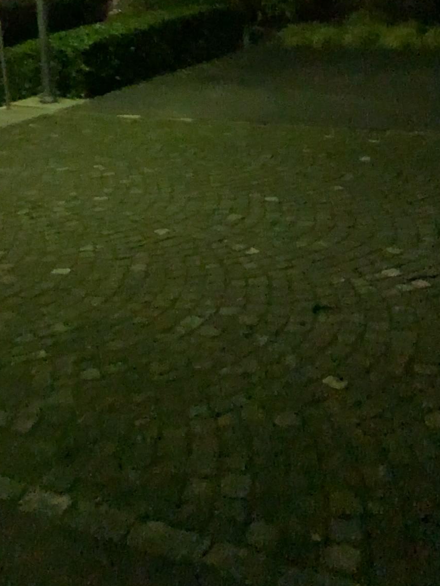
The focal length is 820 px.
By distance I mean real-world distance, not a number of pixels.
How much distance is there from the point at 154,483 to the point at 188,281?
158 centimetres

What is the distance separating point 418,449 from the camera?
105 inches

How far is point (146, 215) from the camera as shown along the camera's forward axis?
4913 mm

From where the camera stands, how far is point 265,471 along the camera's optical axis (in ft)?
8.45

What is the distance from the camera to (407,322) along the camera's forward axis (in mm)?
3506

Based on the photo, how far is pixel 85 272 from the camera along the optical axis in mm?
4082

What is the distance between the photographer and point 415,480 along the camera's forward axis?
253 centimetres

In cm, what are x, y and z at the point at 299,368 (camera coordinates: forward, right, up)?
(315, 30, -28)

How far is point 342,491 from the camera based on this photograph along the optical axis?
2.49m

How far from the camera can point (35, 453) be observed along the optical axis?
2.67 m

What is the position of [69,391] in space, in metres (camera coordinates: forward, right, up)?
(3.02, -0.55, -0.36)

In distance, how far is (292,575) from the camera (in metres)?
2.18

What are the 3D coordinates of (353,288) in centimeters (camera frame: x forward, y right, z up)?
(386, 62, 2)
